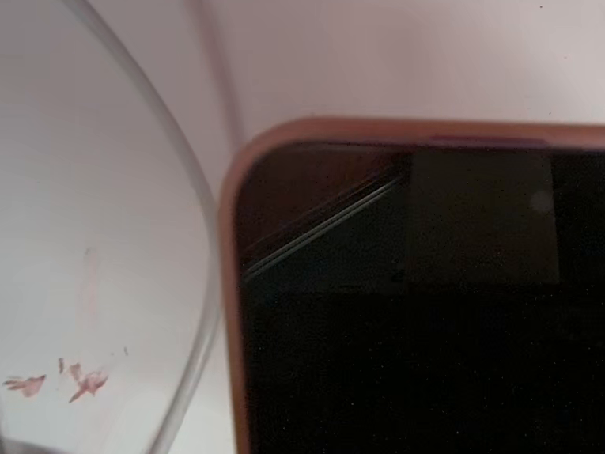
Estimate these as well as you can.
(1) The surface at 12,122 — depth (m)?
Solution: From the lens, the surface at 12,122 is about 0.198 m away.
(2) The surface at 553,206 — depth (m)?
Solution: From the lens, the surface at 553,206 is about 0.068 m away.
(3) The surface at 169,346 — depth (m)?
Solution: From the lens, the surface at 169,346 is about 0.205 m away.
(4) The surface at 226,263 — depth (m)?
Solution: From the lens, the surface at 226,263 is about 0.083 m away.
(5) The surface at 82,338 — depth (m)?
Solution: From the lens, the surface at 82,338 is about 0.200 m away.
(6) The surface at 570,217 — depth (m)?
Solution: From the lens, the surface at 570,217 is about 0.067 m away.
